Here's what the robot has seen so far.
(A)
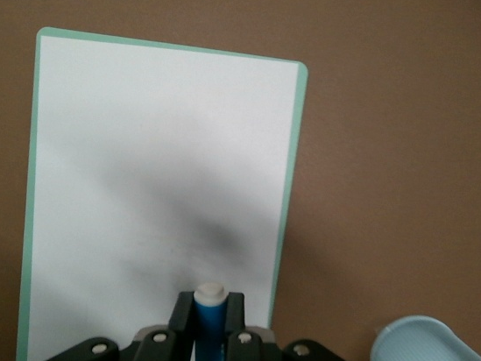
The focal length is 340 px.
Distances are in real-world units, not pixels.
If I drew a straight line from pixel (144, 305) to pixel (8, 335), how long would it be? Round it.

13 centimetres

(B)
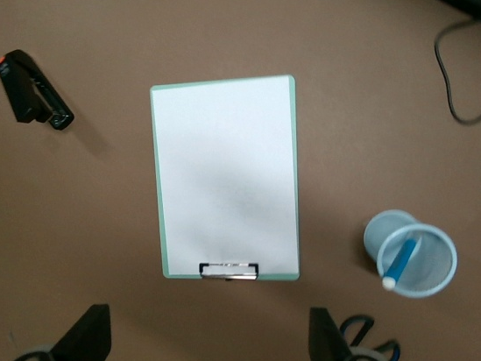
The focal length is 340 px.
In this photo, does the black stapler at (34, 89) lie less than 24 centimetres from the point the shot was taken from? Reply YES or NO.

NO

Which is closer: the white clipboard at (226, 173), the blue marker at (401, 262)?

the blue marker

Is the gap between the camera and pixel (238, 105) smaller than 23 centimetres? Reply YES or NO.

NO

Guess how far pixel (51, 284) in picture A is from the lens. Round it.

29 centimetres

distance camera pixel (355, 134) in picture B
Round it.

49 centimetres

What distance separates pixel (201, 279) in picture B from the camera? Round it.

55 centimetres

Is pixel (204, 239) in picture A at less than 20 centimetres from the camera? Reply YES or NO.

NO

